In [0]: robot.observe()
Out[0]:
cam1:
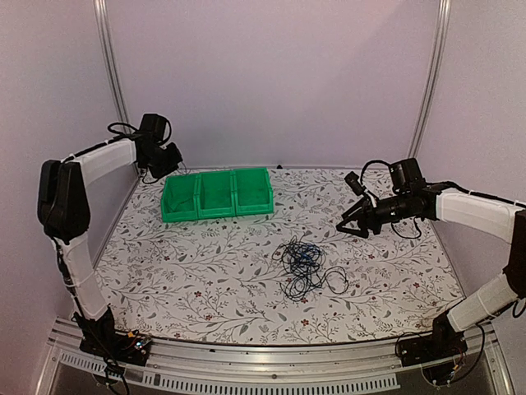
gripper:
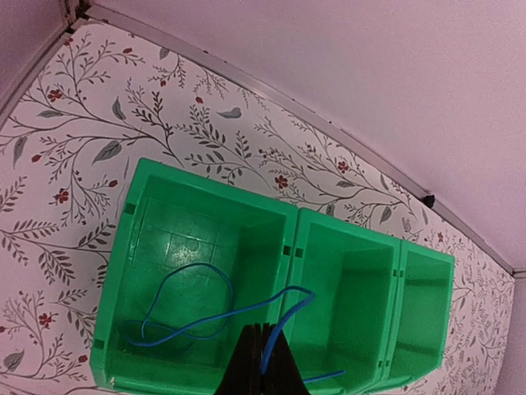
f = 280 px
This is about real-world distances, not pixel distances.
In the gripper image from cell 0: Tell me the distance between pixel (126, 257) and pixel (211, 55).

distance from pixel (126, 257) to pixel (211, 55) is roughly 26.9 centimeters

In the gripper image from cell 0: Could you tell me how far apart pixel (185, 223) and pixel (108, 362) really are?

From pixel (185, 223) to pixel (108, 362) it is 13.8 centimeters.

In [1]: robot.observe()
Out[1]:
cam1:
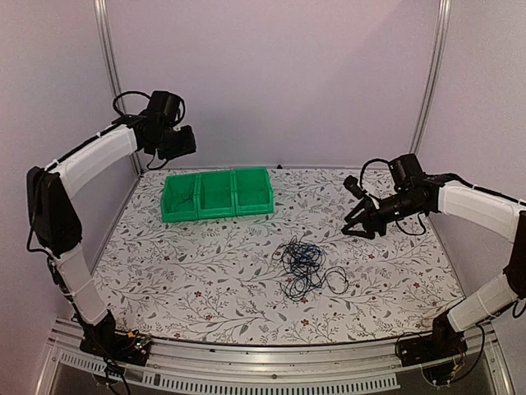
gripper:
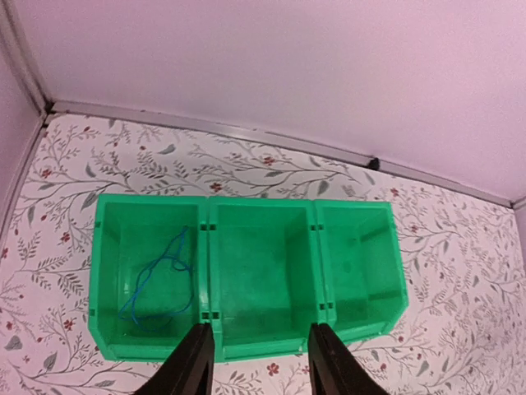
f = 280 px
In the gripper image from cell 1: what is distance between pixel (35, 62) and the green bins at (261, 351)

Measured point to point, pixel (35, 62) and the green bins at (261, 351) are 52.0 centimeters apart.

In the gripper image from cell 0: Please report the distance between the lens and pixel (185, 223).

The range from the camera to pixel (185, 223) is 24.8 centimeters.

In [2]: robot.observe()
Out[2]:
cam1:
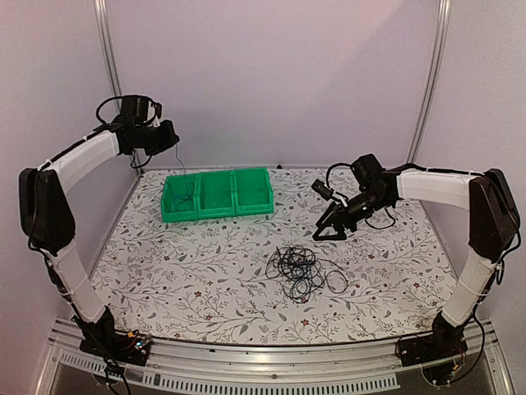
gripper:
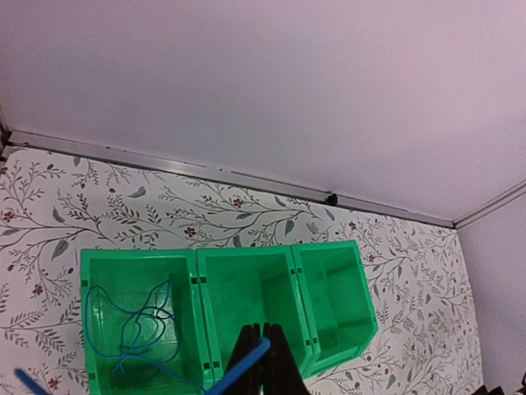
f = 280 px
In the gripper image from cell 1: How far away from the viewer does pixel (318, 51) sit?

Pixel (318, 51) has a depth from the camera of 31.0 centimeters.

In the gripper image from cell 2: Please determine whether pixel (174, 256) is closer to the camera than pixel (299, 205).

yes

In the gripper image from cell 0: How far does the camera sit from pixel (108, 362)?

The camera sees pixel (108, 362) at a depth of 15.4 centimeters.

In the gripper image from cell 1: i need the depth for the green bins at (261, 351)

From where the picture was taken, the green bins at (261, 351) are about 28.0 centimeters away.

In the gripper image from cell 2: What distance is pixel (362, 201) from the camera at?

Pixel (362, 201) lies at roughly 59.5 centimeters from the camera.

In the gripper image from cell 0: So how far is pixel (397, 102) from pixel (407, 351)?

The segment joining pixel (397, 102) and pixel (407, 351) has a length of 31.8 centimeters.

